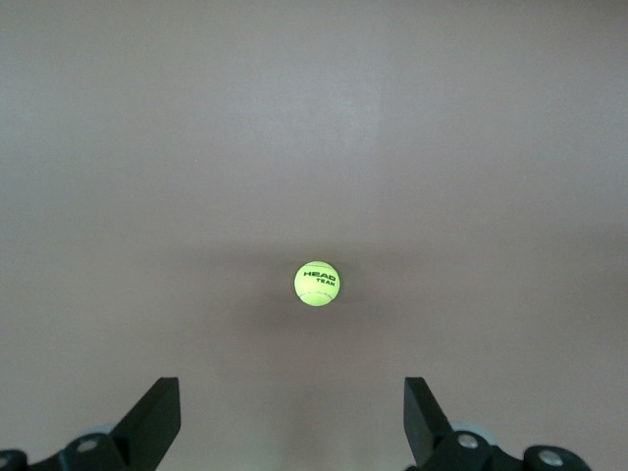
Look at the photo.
| the tennis ball at 317,280 width (real) | 0.065 m |
